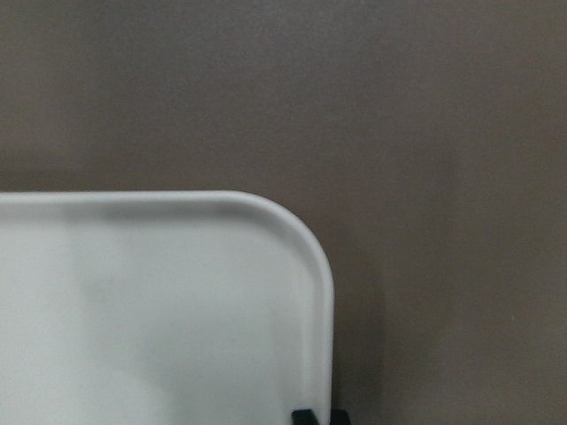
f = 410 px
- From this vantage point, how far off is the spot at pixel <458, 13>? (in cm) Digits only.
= 13.0
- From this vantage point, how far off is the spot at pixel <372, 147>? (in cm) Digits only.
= 13.6
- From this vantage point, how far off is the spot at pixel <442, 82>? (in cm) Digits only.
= 13.3
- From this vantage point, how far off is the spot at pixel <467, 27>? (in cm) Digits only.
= 13.0
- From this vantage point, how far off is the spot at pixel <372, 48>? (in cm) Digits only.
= 13.1
